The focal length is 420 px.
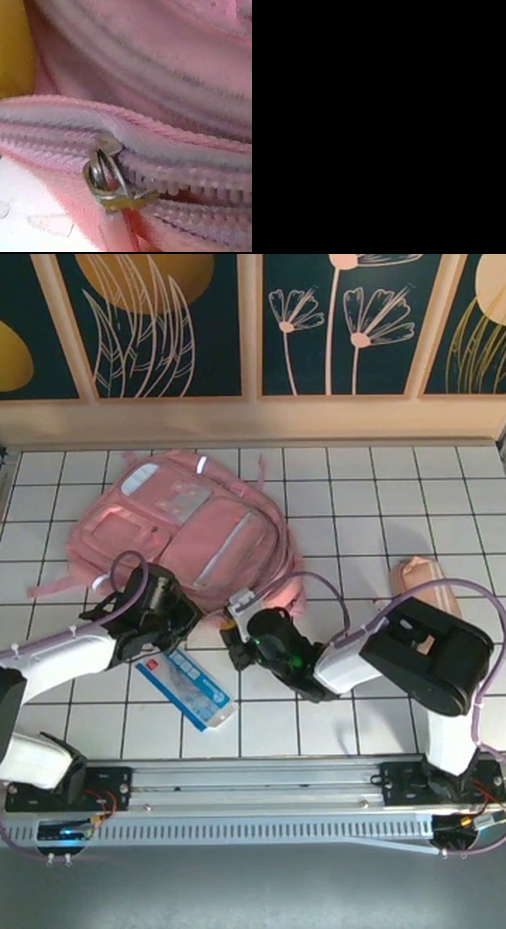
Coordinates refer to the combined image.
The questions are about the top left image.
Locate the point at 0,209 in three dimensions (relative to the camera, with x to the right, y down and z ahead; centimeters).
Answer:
(-4.1, 2.7, 13.6)

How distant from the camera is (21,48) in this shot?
91mm

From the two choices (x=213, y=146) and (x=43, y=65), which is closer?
(x=213, y=146)

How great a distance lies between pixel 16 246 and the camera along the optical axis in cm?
12.8

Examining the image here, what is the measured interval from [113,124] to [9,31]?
0.101 feet

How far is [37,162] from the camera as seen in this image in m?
0.08

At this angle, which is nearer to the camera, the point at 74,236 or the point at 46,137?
the point at 46,137

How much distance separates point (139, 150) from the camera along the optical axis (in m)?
0.07

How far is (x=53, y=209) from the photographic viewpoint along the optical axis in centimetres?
13.4

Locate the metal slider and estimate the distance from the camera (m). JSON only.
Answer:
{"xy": [111, 180], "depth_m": 0.071}

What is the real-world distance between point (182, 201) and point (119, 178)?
0.01 metres

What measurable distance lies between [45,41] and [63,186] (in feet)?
0.16

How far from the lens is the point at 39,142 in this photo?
76 mm

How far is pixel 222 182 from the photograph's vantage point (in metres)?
0.07

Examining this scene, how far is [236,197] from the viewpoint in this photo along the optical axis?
0.236 ft

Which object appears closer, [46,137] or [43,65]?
[46,137]

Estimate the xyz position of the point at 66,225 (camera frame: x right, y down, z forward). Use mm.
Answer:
(-19, 31, 130)
